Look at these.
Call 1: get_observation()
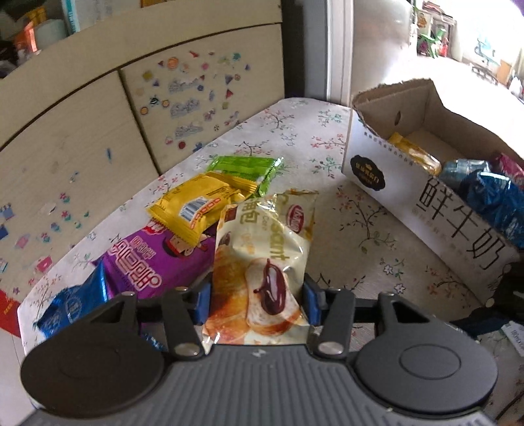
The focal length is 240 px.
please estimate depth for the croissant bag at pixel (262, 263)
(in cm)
12.2
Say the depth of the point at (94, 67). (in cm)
15.9
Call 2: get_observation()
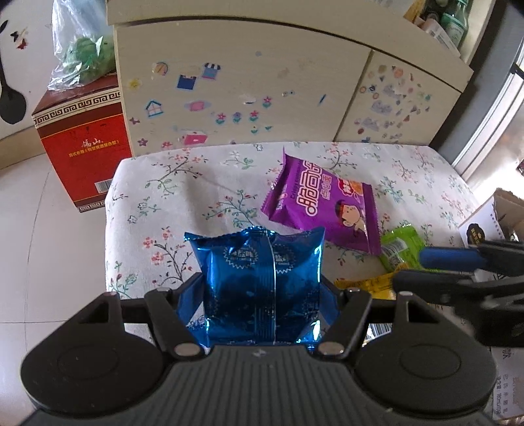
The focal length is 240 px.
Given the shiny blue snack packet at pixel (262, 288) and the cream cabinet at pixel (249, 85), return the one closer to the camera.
shiny blue snack packet
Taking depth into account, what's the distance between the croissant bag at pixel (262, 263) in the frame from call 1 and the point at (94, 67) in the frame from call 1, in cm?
23.6
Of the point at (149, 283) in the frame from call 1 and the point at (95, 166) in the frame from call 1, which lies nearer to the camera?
point at (149, 283) in the frame from call 1
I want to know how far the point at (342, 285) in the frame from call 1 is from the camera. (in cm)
17.3
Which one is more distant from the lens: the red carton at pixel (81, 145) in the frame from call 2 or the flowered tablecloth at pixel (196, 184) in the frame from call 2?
red carton
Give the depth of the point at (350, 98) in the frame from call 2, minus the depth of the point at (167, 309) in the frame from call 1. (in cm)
18.8
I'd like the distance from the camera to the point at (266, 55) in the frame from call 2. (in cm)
19.8
